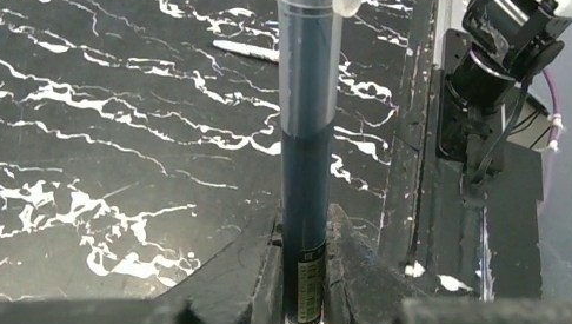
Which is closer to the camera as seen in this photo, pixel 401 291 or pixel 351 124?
pixel 401 291

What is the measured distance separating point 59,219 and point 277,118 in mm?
208

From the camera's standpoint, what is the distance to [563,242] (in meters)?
0.471

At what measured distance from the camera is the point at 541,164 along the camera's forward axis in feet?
1.705

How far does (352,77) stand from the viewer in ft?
1.778

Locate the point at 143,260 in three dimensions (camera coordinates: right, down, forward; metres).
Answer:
(-0.107, 0.074, 0.390)

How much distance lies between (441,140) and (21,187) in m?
0.380

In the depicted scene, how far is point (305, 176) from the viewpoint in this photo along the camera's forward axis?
9.6 centimetres

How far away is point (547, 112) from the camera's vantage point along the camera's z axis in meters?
0.558

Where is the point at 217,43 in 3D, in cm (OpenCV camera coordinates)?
(-7.1, -12.4, 53.1)

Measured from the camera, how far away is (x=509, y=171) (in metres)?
0.505

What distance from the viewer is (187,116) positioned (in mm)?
473

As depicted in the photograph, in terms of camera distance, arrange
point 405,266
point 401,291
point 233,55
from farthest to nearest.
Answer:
point 233,55
point 405,266
point 401,291

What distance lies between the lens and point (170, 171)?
436 millimetres

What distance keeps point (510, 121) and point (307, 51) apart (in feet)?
1.436

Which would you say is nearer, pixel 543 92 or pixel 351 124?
pixel 351 124

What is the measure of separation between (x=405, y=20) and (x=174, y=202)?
36.8cm

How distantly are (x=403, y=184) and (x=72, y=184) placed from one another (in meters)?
0.287

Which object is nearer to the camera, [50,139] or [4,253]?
[4,253]

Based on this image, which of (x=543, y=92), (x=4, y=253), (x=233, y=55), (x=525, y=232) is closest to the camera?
(x=4, y=253)

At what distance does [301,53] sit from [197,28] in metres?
0.484

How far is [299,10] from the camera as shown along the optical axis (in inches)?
2.99

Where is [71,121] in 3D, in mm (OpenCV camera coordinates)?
(-184, -35, 446)
